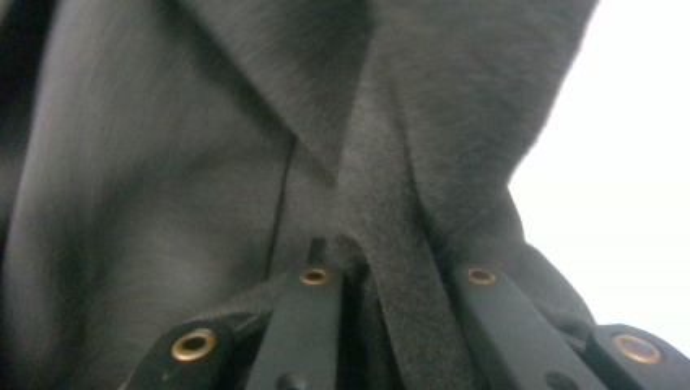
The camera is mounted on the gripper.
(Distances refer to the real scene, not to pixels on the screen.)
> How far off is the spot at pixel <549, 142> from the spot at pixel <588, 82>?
Approx. 31 millimeters
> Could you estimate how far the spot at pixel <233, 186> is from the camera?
Approx. 123 millimeters
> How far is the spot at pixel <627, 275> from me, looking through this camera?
Approx. 111 millimeters
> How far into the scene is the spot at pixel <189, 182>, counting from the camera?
Approx. 128 millimeters
